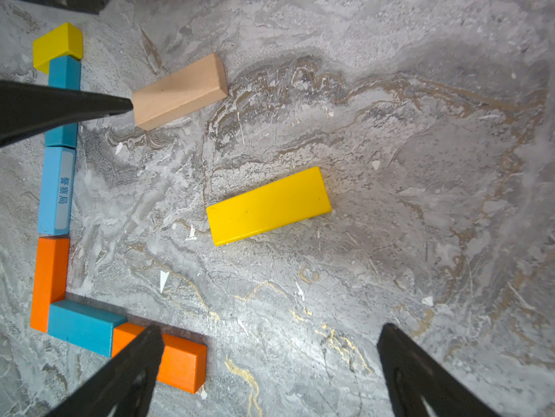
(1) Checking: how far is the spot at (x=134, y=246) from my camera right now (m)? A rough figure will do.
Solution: 0.22
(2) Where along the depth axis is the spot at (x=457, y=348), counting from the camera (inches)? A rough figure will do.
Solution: 6
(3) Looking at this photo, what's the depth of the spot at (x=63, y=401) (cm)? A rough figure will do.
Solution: 6
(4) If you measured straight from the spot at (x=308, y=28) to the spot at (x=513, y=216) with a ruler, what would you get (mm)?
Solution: 179
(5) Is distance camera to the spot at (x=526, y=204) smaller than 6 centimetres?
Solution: no
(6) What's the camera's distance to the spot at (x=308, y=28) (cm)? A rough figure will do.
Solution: 18
